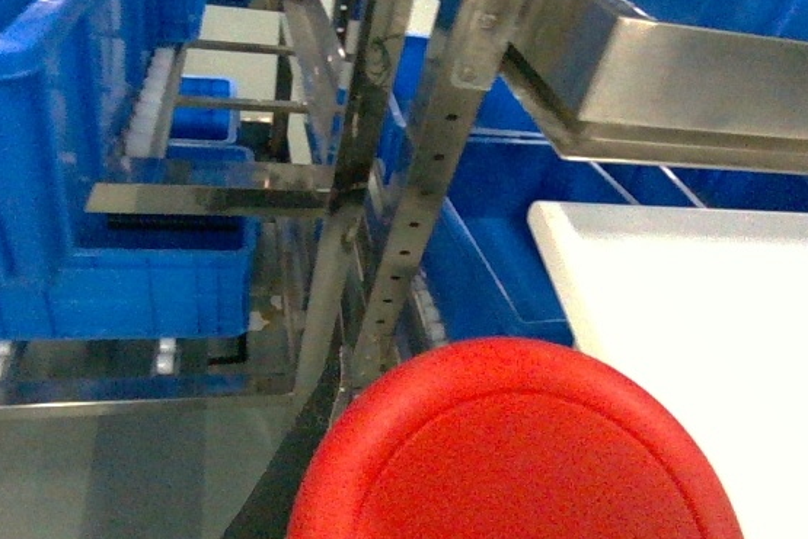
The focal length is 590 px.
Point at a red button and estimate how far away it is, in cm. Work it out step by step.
Pixel: (524, 472)
Opposite edges: (310, 463), (709, 463)
Apparent span = 709 - 310 = 399 px
Actual span ≈ 4.6 cm
Distance from the camera = focal length * actual span / apparent span = 590 * 4.6 / 399 = 6.8 cm
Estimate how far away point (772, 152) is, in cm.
46.6
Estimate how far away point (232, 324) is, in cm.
89.2
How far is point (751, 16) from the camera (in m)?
0.379
